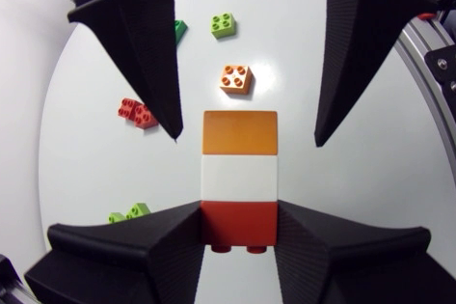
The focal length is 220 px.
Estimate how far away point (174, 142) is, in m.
0.29
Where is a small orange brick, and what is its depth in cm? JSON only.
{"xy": [235, 79], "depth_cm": 25.1}
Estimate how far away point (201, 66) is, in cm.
29.9
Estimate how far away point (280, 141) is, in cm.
24.0
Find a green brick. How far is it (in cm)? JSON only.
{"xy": [223, 21], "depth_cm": 28.0}
